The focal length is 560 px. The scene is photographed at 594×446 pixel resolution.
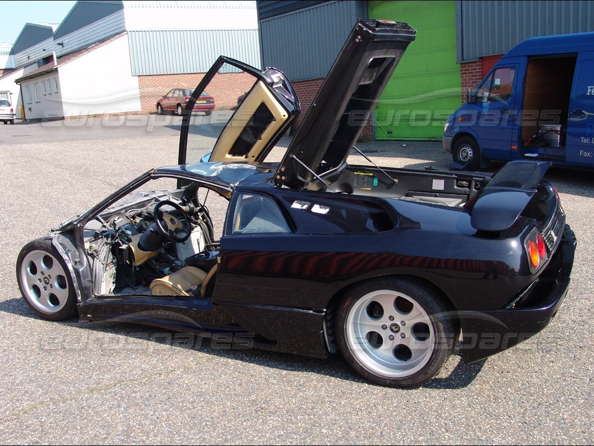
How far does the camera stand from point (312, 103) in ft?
12.2

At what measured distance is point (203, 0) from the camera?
3510 cm

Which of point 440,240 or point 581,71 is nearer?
point 440,240

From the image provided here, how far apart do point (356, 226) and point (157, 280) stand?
1.85 meters

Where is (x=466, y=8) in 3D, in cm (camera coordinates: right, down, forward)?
(415, -523, 1366)

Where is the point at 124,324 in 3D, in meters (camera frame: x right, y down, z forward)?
(-1.42, 0.84, 4.63)

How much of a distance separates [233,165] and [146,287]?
1.42 m

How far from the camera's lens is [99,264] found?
4622 mm

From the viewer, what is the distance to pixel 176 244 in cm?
530

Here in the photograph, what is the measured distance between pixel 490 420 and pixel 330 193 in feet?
5.37

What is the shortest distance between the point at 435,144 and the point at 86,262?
1192cm

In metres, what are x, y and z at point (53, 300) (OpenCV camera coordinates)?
(-2.08, 0.66, 4.78)

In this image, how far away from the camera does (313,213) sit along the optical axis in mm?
3591

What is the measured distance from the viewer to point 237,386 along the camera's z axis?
11.7 ft

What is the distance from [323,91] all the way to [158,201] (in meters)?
2.55

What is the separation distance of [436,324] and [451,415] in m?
0.50

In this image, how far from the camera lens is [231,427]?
3123mm

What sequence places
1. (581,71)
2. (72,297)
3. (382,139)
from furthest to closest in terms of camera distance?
(382,139), (581,71), (72,297)

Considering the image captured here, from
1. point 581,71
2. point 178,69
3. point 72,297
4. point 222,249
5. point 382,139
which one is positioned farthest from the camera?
point 178,69

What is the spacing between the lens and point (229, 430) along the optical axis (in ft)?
10.2

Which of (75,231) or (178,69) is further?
(178,69)

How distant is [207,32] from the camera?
115ft

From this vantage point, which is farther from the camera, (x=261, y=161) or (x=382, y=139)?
(x=382, y=139)
